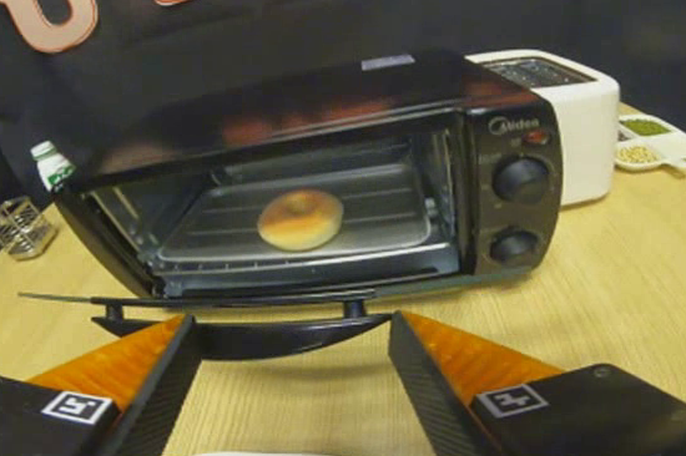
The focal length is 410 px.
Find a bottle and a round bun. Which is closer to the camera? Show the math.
Bottle: at (53, 163), depth ≈ 58.6 cm
Round bun: at (301, 218), depth ≈ 32.8 cm
Depths: 32.8 < 58.6
Closer: round bun
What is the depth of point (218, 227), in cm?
38.2
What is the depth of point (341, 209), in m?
0.336
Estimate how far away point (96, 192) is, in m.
0.290
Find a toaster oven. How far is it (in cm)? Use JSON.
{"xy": [332, 171], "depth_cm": 44.2}
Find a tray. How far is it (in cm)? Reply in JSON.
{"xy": [231, 233], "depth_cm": 36.6}
